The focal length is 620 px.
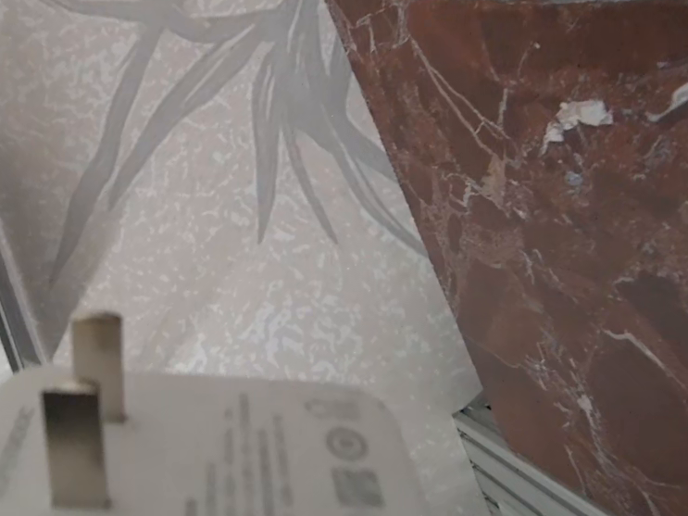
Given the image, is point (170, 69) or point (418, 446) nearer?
point (170, 69)

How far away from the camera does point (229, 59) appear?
1.874 feet

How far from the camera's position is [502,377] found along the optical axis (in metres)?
0.526

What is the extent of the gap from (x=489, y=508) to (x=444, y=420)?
0.279 feet

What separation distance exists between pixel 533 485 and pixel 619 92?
13.63 inches

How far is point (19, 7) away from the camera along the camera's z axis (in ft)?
1.656

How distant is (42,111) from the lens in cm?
51.8

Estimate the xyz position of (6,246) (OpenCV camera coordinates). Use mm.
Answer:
(-303, -6, 514)

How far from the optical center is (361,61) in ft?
1.638

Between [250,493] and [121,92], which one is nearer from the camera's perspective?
[250,493]

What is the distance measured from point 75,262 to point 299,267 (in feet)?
0.689

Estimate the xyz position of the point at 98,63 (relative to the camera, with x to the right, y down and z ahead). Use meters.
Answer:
(-0.225, -0.168, 0.532)

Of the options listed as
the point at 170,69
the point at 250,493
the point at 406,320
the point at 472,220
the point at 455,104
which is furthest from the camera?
the point at 406,320

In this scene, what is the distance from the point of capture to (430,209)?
0.511m

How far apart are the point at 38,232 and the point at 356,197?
30.0 centimetres

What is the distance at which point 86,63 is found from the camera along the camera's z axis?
0.528m

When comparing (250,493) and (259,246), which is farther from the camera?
(259,246)

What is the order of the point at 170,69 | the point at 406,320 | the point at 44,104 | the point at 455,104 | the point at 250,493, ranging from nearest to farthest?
the point at 250,493
the point at 455,104
the point at 44,104
the point at 170,69
the point at 406,320

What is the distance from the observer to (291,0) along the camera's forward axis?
586 mm

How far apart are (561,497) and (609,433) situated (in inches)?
4.48

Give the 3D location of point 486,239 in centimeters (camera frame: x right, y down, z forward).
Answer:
(8.7, -1.4, 45.3)

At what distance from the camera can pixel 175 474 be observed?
7.4 centimetres

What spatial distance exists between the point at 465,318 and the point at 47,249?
35.7cm
